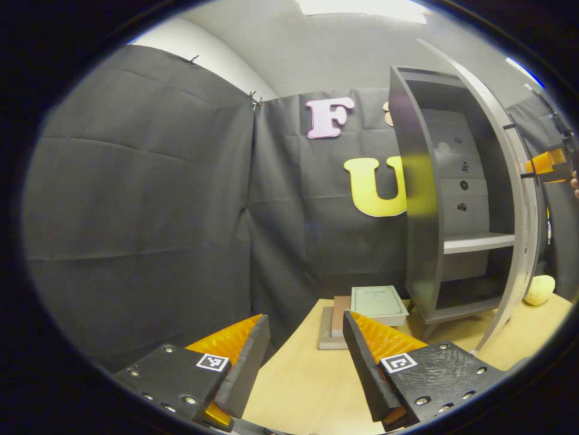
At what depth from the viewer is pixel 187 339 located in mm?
533

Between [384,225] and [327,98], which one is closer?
[384,225]

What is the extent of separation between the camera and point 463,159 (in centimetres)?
52.0

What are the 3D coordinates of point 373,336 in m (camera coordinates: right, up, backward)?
(0.051, -0.085, -0.091)

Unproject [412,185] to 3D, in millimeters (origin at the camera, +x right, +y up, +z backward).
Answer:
(412, 127, -547)

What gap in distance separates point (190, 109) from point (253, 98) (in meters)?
0.66

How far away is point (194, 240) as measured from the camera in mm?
695

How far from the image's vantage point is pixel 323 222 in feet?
3.04

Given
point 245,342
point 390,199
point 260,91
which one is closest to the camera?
point 245,342

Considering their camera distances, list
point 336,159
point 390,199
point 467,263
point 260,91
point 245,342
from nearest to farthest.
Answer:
point 245,342, point 467,263, point 390,199, point 336,159, point 260,91

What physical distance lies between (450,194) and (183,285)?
3.595 feet

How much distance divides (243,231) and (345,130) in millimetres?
833

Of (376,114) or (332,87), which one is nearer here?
(376,114)

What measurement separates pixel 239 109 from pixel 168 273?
1096 mm

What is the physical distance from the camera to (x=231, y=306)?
799mm

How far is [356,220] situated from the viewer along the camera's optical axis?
2.837ft

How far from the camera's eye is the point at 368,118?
0.89 metres

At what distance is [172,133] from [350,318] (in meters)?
0.85

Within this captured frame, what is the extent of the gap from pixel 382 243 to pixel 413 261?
0.26 m

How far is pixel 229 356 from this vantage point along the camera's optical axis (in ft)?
0.26

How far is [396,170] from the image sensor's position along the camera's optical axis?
796 mm

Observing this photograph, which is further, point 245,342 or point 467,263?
point 467,263

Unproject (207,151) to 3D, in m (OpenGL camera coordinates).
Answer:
(-0.386, 0.346, -0.792)
